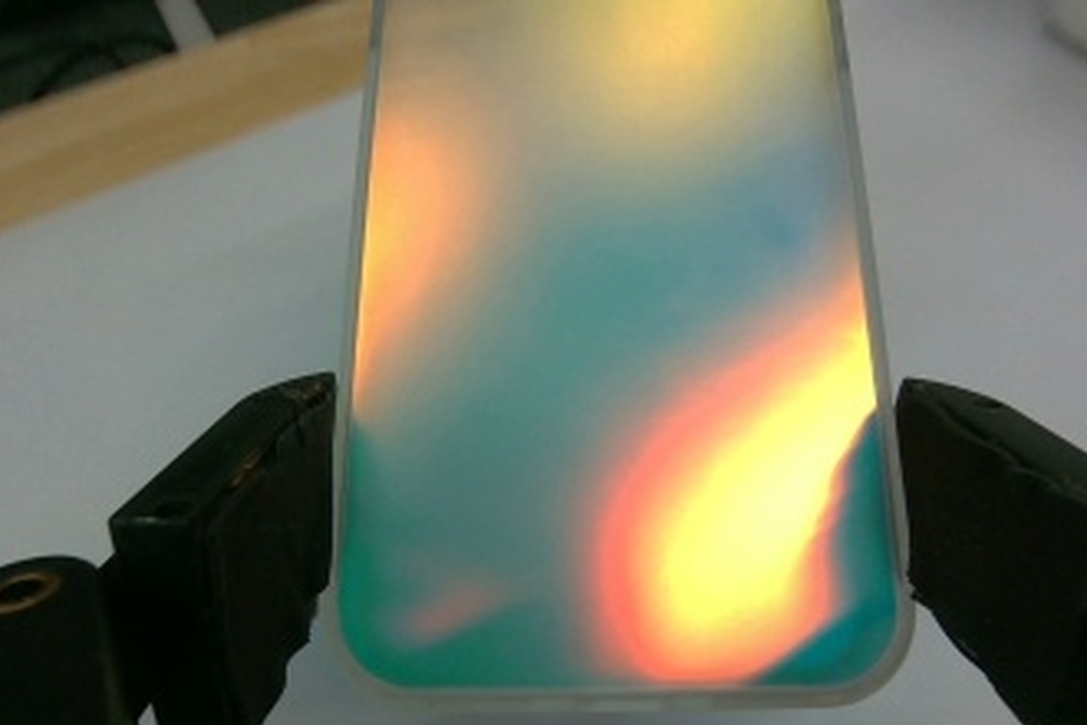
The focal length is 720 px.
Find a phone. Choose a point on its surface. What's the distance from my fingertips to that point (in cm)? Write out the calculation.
Where the fingertips would meet: at (607, 444), depth ≈ 11.4 cm
Phone: at (614, 354), depth ≈ 8.5 cm
Ahead = object depth - fingertip depth = 8.5 - 11.4 = -2.9 cm
Right of the fingertips ≈ -0.2 cm
Down from the fingertips ≈ -1.3 cm
Distance = √(ahead² + right² + down²) = √((-2.9)² + (-0.2)² + (-1.3)²) = 3.2 cm
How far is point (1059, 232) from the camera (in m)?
0.232
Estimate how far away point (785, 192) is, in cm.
9.1
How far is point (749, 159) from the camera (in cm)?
9.2
